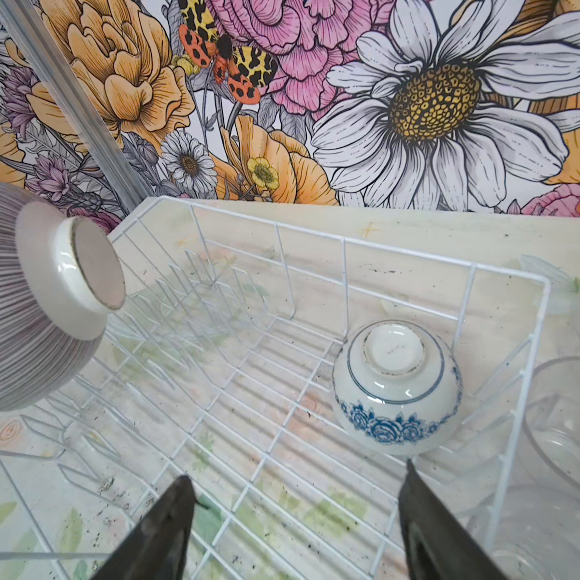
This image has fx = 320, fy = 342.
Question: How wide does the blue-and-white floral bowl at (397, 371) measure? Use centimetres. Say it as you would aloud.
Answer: ten centimetres

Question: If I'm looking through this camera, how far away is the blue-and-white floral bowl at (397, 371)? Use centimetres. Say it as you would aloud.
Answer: twenty-five centimetres

